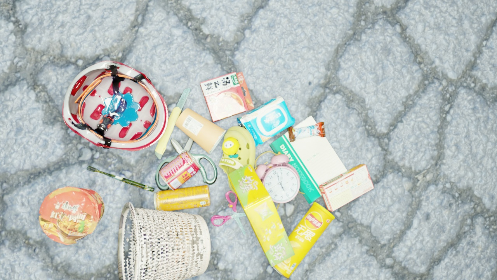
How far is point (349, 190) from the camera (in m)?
0.995
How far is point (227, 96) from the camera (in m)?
0.963
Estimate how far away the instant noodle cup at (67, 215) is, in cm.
90.4
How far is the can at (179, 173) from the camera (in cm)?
93.8
